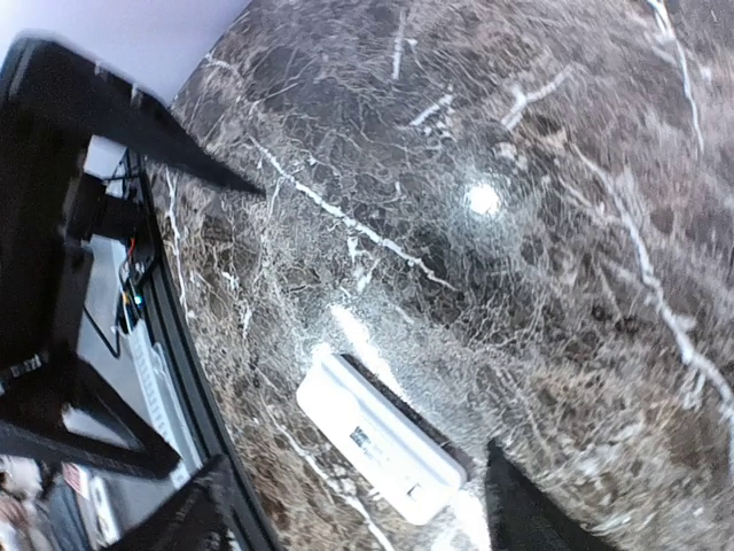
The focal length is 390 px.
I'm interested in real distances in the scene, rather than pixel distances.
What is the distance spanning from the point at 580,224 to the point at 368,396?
17.0cm

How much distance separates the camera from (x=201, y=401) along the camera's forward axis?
36.0 cm

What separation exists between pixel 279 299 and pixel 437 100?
0.671ft

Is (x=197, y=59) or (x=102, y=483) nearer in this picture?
(x=102, y=483)

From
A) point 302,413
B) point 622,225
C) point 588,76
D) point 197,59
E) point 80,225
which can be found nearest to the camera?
point 622,225

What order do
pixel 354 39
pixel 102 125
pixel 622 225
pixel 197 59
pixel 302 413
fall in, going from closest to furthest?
pixel 102 125, pixel 622 225, pixel 302 413, pixel 354 39, pixel 197 59

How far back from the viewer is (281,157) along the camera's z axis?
0.357m

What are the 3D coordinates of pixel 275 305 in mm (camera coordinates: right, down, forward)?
(-68, 25, 325)

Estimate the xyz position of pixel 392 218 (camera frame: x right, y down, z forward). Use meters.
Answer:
(0.026, -0.041, 0.277)

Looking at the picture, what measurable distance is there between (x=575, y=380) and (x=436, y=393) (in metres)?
0.086

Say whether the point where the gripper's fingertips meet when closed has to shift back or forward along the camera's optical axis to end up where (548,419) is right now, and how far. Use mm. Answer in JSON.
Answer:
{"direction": "forward", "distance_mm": 102}

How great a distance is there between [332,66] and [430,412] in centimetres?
32.1

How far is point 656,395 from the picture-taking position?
0.538ft

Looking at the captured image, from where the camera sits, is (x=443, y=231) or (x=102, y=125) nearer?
(x=102, y=125)

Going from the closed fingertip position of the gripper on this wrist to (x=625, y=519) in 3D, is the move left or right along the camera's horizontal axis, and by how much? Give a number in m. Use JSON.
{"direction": "right", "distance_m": 0.052}

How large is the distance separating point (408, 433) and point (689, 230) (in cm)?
20.8

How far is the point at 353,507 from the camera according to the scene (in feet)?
0.821

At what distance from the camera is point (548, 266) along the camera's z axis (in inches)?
8.36

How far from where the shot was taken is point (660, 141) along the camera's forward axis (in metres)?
0.181

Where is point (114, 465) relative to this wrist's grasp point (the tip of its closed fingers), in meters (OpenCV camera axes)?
(-0.081, 0.011, 0.010)

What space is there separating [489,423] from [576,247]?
116 millimetres

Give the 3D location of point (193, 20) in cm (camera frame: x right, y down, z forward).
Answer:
(-25.7, -40.4, 49.3)

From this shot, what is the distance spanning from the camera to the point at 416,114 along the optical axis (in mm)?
283

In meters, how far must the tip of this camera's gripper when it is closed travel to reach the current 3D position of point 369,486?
0.180

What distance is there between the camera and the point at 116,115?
82 millimetres

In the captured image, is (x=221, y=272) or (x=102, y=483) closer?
(x=221, y=272)

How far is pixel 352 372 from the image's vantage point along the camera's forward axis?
10.20 inches
